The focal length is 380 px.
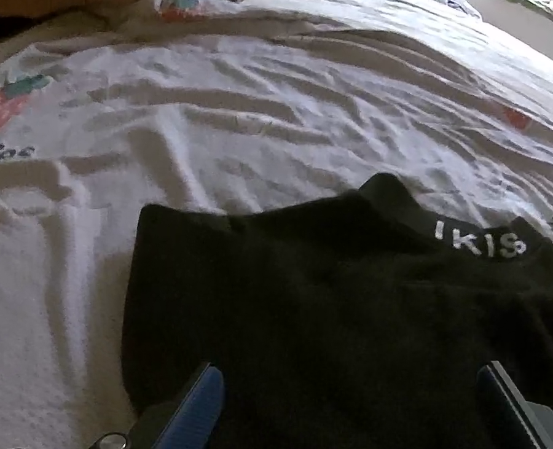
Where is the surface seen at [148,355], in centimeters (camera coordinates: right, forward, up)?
(-5.5, 14.4, -5.2)

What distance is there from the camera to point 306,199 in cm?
24.6

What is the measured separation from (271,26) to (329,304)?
0.386 meters

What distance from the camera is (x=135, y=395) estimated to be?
0.134 meters

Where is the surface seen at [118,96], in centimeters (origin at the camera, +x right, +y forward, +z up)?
(-13.9, 29.5, 11.2)

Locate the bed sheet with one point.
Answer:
(236, 113)

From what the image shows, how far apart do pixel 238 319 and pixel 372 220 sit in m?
0.107

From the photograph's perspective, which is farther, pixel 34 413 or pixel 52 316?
pixel 52 316

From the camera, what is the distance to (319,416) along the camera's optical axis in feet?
0.428

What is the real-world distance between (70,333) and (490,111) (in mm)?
491

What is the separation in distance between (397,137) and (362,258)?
0.159 metres

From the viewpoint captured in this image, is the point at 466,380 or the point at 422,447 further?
the point at 466,380

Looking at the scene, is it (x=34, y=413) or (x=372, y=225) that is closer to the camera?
(x=34, y=413)

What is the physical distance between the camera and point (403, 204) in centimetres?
23.5

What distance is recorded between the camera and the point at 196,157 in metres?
0.256

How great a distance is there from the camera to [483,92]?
18.37 inches

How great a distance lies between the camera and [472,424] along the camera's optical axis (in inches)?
5.20

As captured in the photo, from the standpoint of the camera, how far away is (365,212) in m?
0.224
